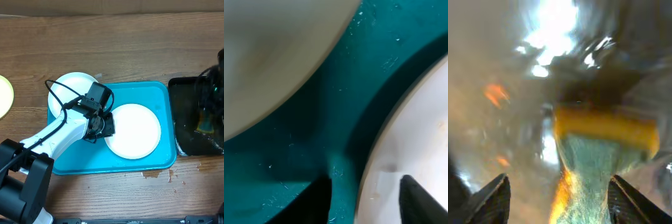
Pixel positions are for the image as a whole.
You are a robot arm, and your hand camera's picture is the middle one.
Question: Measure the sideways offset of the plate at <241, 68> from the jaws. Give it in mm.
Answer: The left/right gap between the gripper fingers and the plate at <241, 68> measures 48 mm to the left.

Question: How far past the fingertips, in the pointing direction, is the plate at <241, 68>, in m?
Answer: Along the gripper's pointing direction, the plate at <241, 68> lies ahead of the fingertips by 0.006 m.

